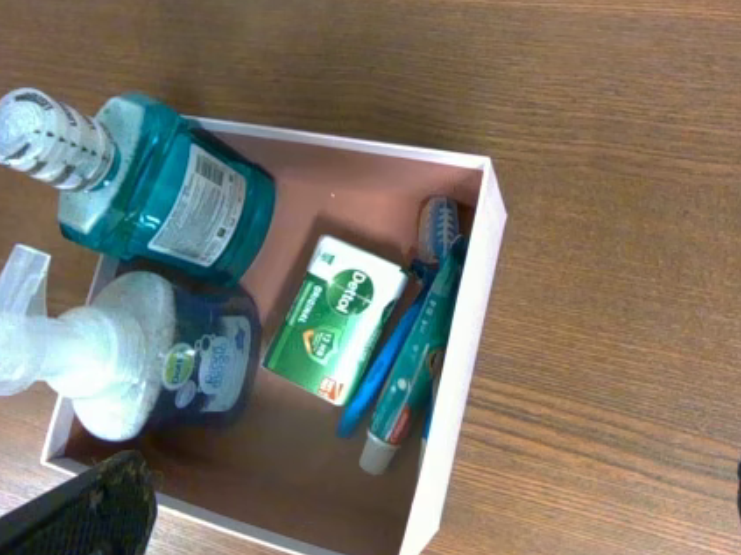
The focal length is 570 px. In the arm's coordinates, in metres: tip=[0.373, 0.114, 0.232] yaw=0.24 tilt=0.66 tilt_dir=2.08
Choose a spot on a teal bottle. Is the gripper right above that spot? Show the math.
Teal bottle: pixel (167, 198)
Going straight down, the gripper lands at: (511, 418)
Gap right in the image: about -0.161 m
Gap up in the image: about 0.108 m
Image right, in the arm's axes = (cos(yaw), sin(yaw)) = (cos(0.24), sin(0.24)) = (0.971, 0.238)
Image up, in the arm's axes = (-sin(yaw), cos(yaw)) = (-0.238, 0.971)
Move = gap right * image right + gap up * image up = -0.161 * (0.971, 0.238) + 0.108 * (-0.238, 0.971) = (-0.182, 0.067) m
Target = tip + move = (0.373, 0.114) + (-0.182, 0.067) = (0.191, 0.181) m
Distance to move = sqrt((-0.182)^2 + 0.067^2) = 0.194 m
Lined up (within 0.02 m)? 0.194 >= 0.02, so no
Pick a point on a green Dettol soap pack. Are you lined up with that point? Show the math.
Green Dettol soap pack: pixel (317, 356)
Going straight down, the gripper lands at: (511, 418)
Gap right in the image: about -0.108 m
Gap up in the image: about 0.035 m
Image right, in the arm's axes = (cos(yaw), sin(yaw)) = (cos(0.24), sin(0.24)) = (0.971, 0.238)
Image up, in the arm's axes = (-sin(yaw), cos(yaw)) = (-0.238, 0.971)
Move = gap right * image right + gap up * image up = -0.108 * (0.971, 0.238) + 0.035 * (-0.238, 0.971) = (-0.113, 0.008) m
Target = tip + move = (0.373, 0.114) + (-0.113, 0.008) = (0.260, 0.122) m
Distance to move = sqrt((-0.113)^2 + 0.008^2) = 0.113 m
Lined up (within 0.02 m)? 0.113 >= 0.02, so no
